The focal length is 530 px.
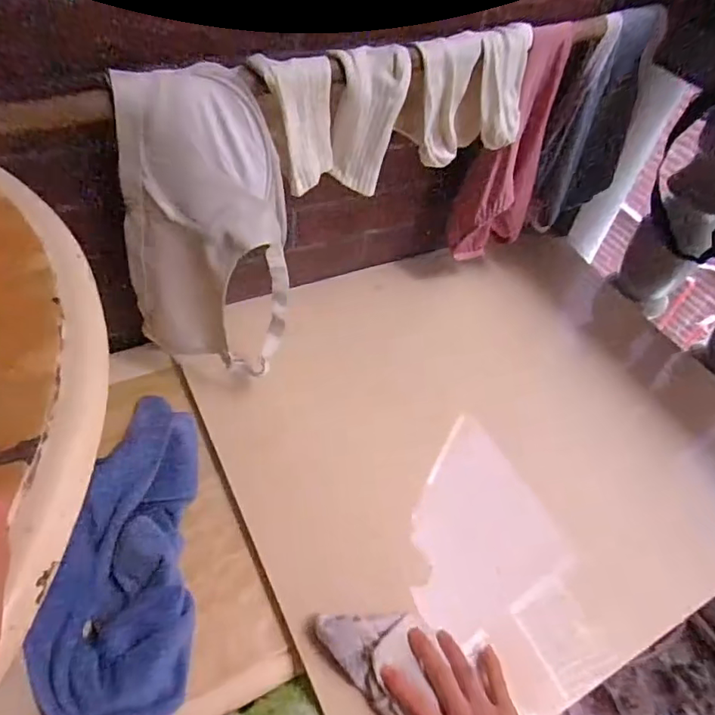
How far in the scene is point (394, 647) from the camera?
0.47 metres

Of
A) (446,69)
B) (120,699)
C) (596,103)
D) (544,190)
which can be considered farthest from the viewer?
(544,190)

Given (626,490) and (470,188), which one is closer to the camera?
(470,188)

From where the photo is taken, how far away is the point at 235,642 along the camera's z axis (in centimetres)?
50.7

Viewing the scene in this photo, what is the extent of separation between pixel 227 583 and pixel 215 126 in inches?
17.16

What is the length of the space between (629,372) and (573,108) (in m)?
0.50

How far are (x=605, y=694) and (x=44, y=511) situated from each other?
3.068 ft

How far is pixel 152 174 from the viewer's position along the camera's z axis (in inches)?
18.80

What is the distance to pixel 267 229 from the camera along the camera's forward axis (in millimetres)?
517

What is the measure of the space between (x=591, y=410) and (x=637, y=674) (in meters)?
0.47

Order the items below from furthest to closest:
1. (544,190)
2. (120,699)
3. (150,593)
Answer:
(544,190) > (150,593) > (120,699)

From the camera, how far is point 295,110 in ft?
1.64

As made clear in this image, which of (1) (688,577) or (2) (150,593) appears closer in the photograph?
(2) (150,593)

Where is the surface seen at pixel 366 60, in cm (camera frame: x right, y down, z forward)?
(0.8, -28.8, 51.5)

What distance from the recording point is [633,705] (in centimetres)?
84.3

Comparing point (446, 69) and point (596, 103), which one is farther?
point (596, 103)

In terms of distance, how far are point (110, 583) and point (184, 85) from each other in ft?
1.48

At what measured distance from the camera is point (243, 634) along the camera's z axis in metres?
0.51

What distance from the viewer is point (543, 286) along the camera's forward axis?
1082 millimetres

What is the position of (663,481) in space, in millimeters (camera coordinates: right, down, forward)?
(568, 229, 983)

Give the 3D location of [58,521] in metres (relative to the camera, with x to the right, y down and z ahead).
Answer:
(-0.140, 0.077, 0.248)

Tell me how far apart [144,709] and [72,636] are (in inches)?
3.41

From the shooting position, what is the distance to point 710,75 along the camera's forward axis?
2.563 ft
